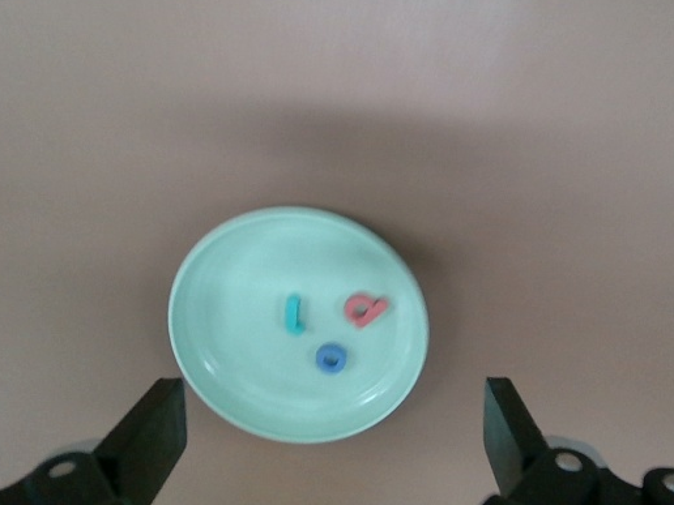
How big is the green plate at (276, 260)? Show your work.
Actual span ≈ 19.8 cm
Opposite edges: (169, 324), (427, 324)
Span in pixels = 427 - 169 = 258 px
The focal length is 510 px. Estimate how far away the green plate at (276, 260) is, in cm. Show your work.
Distance = focal length · actual span / span in pixels = 510 · 19.8 / 258 = 39.1 cm
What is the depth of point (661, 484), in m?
0.095
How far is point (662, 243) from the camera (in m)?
0.384
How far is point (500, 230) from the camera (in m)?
0.387
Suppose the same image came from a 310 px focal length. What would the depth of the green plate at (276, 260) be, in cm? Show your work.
Distance = focal length · actual span / span in pixels = 310 · 19.8 / 258 = 23.8 cm
